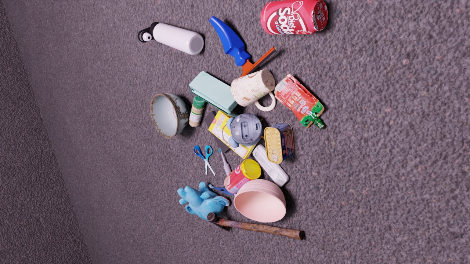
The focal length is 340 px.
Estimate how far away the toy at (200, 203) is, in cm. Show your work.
Edge pixels: (182, 188), (219, 215)
Actual span ≈ 15.9 cm
Span in pixels = √((219 - 182)² + (215 - 188)²) = 46 px
Distance from the camera = focal length × actual span / span in pixels = 340 × 15.9 / 46 = 117.5 cm
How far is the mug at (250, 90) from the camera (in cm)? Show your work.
Edge pixels: (230, 86), (275, 86)
Actual span ≈ 12.0 cm
Span in pixels = 275 - 230 = 45 px
Distance from the camera = focal length × actual span / span in pixels = 340 × 12.0 / 45 = 90.7 cm
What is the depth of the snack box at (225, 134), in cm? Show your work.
Edge pixels: (214, 117), (249, 155)
Actual span ≈ 15.5 cm
Span in pixels = √((249 - 214)² + (155 - 117)²) = 52 px
Distance from the camera = focal length × actual span / span in pixels = 340 × 15.5 / 52 = 101.3 cm
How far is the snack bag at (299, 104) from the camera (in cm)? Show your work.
Edge pixels: (279, 82), (324, 126)
Actual span ≈ 15.5 cm
Span in pixels = √((324 - 279)² + (126 - 82)²) = 63 px
Distance from the camera = focal length × actual span / span in pixels = 340 × 15.5 / 63 = 83.7 cm
